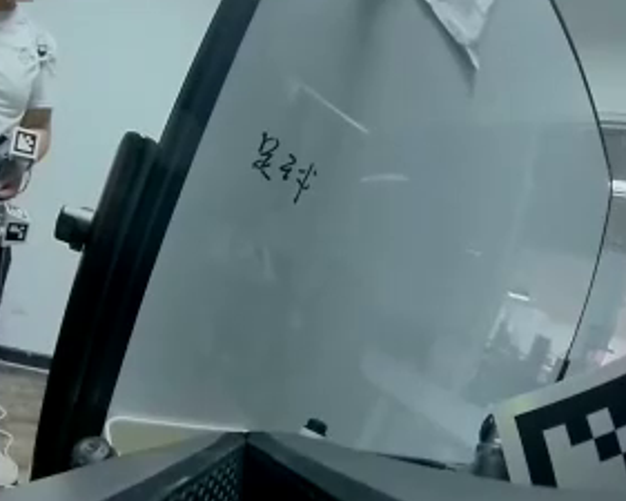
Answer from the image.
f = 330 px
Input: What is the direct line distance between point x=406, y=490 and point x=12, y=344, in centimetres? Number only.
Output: 221.7
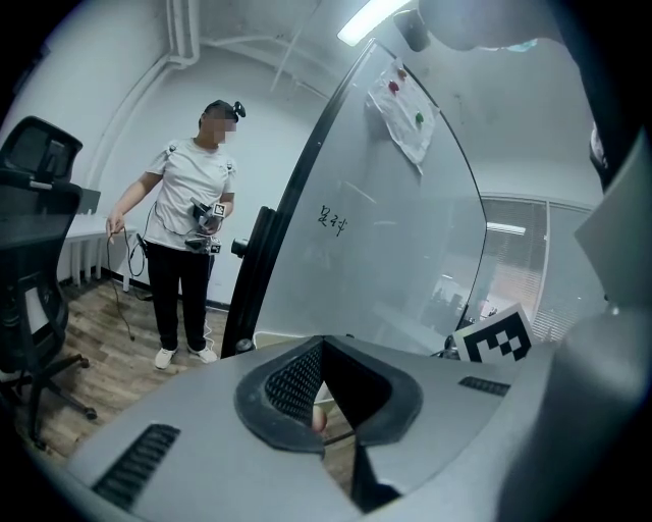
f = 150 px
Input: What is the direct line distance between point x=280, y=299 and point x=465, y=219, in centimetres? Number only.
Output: 71.8
